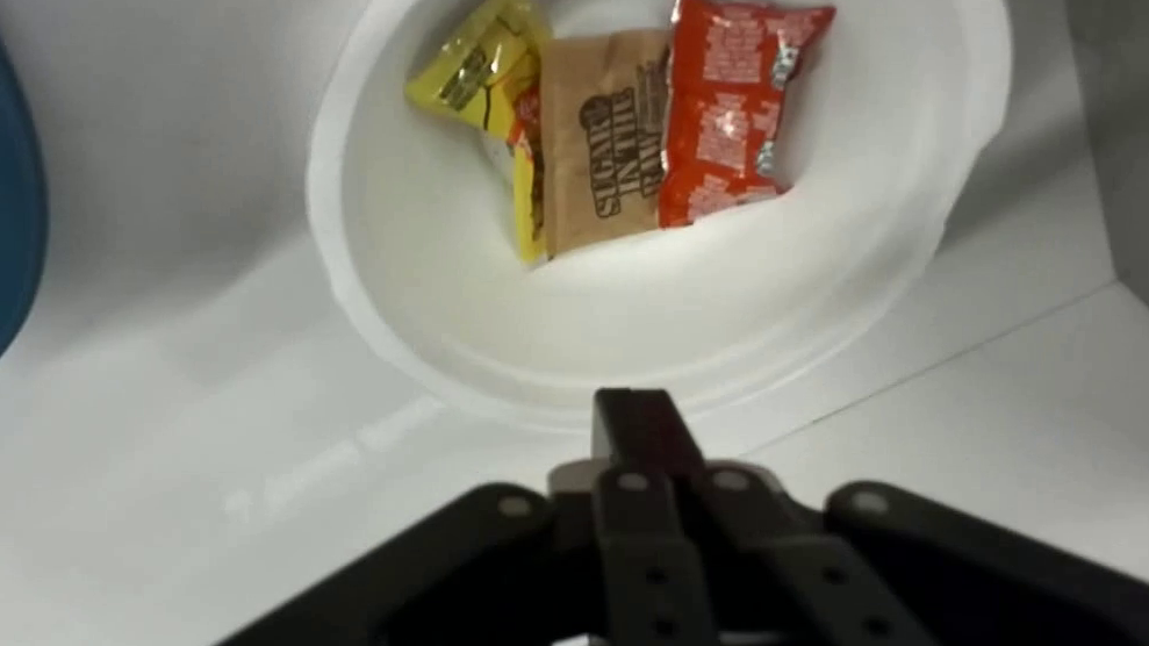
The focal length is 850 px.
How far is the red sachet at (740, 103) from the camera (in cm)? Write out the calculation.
True size ≈ 5.4 cm
Edge pixels: (726, 207), (755, 4)
Apparent size = √((755 − 726)² + (207 − 4)²) = 205 px
Depth = focal length × true size ÷ apparent size = 850 × 5.4 ÷ 205 = 22.4 cm
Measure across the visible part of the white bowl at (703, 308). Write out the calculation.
True size ≈ 14.8 cm
Edge pixels: (308, 171), (969, 171)
Apparent size = 969 − 308 = 661 px
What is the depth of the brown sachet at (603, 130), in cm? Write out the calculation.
True size ≈ 5.6 cm
Edge pixels: (601, 241), (606, 36)
Apparent size = √((606 − 601)² + (241 − 36)²) = 205 px
Depth = focal length × true size ÷ apparent size = 850 × 5.6 ÷ 205 = 23.2 cm
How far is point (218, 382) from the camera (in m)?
0.290
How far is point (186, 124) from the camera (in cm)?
22.4
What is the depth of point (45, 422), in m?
0.296
